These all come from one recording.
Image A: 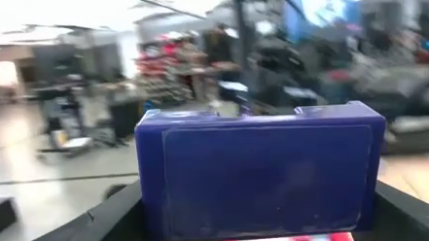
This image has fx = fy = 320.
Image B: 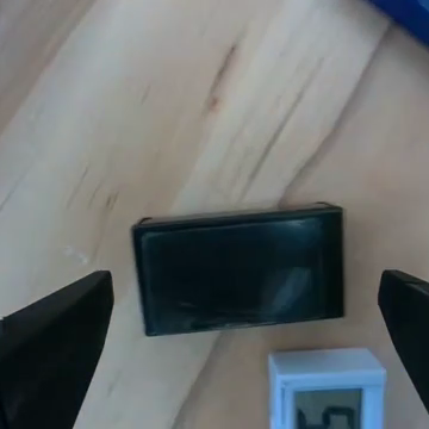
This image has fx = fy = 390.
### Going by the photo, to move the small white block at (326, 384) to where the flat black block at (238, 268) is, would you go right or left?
left

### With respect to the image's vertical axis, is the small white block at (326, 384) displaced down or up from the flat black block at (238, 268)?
down

